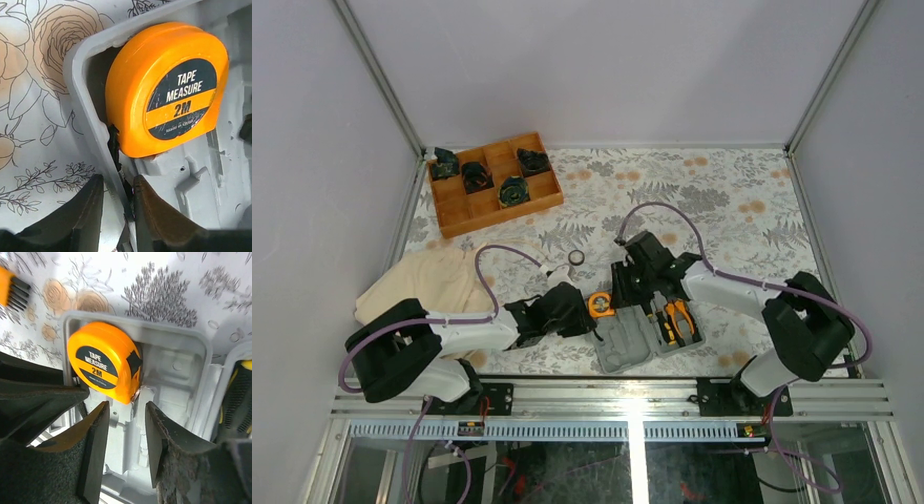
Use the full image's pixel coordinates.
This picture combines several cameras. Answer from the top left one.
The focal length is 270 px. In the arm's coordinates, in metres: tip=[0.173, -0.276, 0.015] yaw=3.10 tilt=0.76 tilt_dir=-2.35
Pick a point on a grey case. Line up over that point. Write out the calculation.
Grey case: pixel (227, 178)
Going straight down, the gripper lands at: (111, 176)
Gap right in the picture ≈ 0.091 m
Gap up in the picture ≈ -0.020 m
Picture right, in the arm's axes = (cos(yaw), sin(yaw)) = (cos(3.10), sin(3.10)) = (-0.999, 0.042)
Picture up, in the arm's axes = (-sin(yaw), cos(yaw)) = (-0.042, -0.999)
Move = gap right · picture right + gap up · picture up = 0.091 · (-0.999, 0.042) + (-0.020) · (-0.042, -0.999) = (-0.090, 0.024) m
New position = tip + move = (0.173, -0.276) + (-0.090, 0.024) = (0.083, -0.252) m
Distance to move = √((-0.090)² + 0.024²) = 0.093 m
Already lined up (within 0.02 m)? 0.093 ≥ 0.02, so no
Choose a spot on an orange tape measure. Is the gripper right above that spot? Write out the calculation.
Orange tape measure: pixel (167, 88)
Going straight down, the gripper lands at: (111, 176)
Gap right in the picture ≈ 0.007 m
Gap up in the picture ≈ 0.053 m
Picture right, in the arm's axes = (cos(yaw), sin(yaw)) = (cos(3.10), sin(3.10)) = (-0.999, 0.042)
Picture up, in the arm's axes = (-sin(yaw), cos(yaw)) = (-0.042, -0.999)
Move = gap right · picture right + gap up · picture up = 0.007 · (-0.999, 0.042) + 0.053 · (-0.042, -0.999) = (-0.009, -0.053) m
New position = tip + move = (0.173, -0.276) + (-0.009, -0.053) = (0.164, -0.329) m
Distance to move = √((-0.009)² + (-0.053)²) = 0.054 m
Lined up (within 0.02 m)? 0.054 ≥ 0.02, so no
